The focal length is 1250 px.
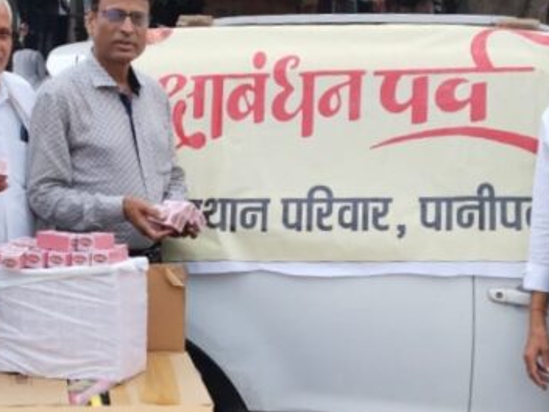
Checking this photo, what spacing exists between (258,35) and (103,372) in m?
1.55

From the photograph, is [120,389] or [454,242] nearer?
[120,389]

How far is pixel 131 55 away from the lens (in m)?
4.03

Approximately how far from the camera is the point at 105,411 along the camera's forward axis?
3186 millimetres

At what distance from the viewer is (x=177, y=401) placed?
3.30 meters

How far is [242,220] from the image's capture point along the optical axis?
14.0 feet

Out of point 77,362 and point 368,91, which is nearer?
point 77,362

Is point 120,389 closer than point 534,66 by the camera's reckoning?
Yes

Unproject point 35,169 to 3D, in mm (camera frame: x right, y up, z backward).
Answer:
(-754, 115, -3960)

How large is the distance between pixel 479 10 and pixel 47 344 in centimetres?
646

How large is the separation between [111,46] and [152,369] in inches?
41.9

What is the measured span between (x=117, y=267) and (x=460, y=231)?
126cm

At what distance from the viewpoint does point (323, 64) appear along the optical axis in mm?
4330

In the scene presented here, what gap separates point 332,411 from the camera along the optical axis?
426cm

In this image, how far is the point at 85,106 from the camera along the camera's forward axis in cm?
397

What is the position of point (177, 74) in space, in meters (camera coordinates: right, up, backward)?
(-0.34, 0.46, -4.41)

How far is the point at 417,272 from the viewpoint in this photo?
414 cm

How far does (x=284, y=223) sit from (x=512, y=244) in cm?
76

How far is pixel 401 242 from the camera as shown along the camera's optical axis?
4.15 metres

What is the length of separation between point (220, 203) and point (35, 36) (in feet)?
45.2

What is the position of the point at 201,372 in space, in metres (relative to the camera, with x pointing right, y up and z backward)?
(-0.25, -0.58, -4.34)
